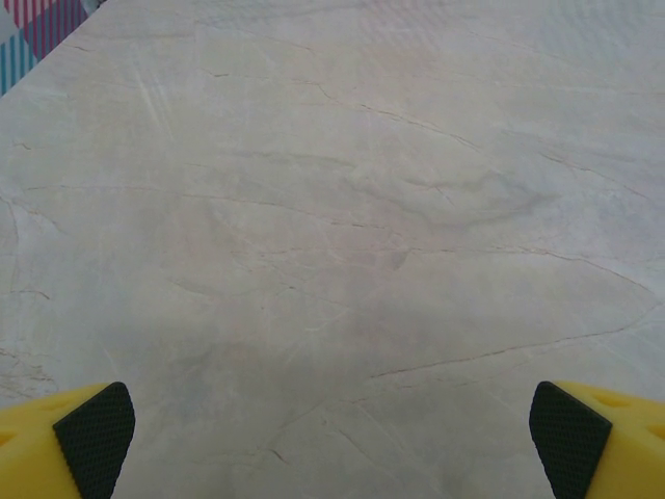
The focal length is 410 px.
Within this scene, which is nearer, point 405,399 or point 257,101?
point 405,399

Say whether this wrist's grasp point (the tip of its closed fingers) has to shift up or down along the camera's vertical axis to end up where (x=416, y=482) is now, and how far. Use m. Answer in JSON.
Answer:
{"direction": "down", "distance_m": 0.036}

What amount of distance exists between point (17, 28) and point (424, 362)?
0.41m

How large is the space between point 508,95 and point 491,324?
0.498 feet

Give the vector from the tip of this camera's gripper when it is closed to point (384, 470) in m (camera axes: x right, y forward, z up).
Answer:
(0.017, 0.034, -0.033)

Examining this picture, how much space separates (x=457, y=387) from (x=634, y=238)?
10.9 cm

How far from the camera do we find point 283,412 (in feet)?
0.45

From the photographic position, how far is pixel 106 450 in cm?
8.4

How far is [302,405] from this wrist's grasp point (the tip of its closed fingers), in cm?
5.0

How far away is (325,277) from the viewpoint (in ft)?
0.56

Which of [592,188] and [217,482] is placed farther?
[592,188]

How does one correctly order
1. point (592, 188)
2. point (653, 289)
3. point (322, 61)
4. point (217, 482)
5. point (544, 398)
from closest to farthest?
point (544, 398)
point (217, 482)
point (653, 289)
point (592, 188)
point (322, 61)

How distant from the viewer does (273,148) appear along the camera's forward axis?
0.22 metres

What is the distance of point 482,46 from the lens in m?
0.27

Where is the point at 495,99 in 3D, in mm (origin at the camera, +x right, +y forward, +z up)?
(98, 236, 88)

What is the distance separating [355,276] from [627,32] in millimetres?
269

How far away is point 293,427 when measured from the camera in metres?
0.14

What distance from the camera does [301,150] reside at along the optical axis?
216 mm

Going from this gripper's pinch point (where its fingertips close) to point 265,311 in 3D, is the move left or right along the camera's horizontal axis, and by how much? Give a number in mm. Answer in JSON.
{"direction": "left", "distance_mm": 25}

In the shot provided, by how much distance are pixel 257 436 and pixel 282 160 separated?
0.13 m

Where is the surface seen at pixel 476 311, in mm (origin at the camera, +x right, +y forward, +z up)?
(58, 158, -24)

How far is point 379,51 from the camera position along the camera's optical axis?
0.27 meters

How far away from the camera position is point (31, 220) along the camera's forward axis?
0.634 feet

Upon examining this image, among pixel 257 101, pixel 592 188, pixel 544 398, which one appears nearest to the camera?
pixel 544 398

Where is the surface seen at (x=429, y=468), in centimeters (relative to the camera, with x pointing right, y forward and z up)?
(3.2, 12.7, -6.8)

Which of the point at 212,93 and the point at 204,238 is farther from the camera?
the point at 212,93

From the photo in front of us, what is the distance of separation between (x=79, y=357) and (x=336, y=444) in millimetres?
101
